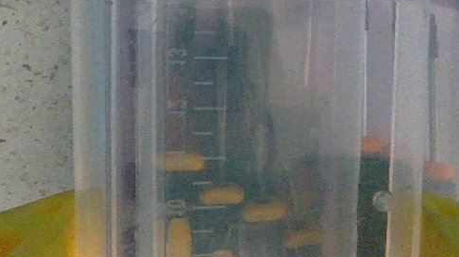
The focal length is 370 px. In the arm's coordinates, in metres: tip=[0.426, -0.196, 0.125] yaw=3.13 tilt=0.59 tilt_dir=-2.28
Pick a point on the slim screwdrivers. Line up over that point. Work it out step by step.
Slim screwdrivers: pixel (223, 194)
Spot straight below the gripper: (247, 212)
Gap right in the image: about -0.006 m
Gap up in the image: about 0.005 m
Image right, in the arm's axes = (cos(yaw), sin(yaw)) = (cos(3.13), sin(3.13)) = (-1.000, 0.012)
Image up, in the arm's axes = (-sin(yaw), cos(yaw)) = (-0.012, -1.000)
Move = gap right * image right + gap up * image up = -0.006 * (-1.000, 0.012) + 0.005 * (-0.012, -1.000) = (0.006, -0.005) m
Goal = tip + move = (0.426, -0.196) + (0.006, -0.005) = (0.432, -0.201) m
Length of the move = sqrt(0.006^2 + (-0.005)^2) = 0.008 m
Already lined up (within 0.02 m)? 0.008 < 0.02, so yes
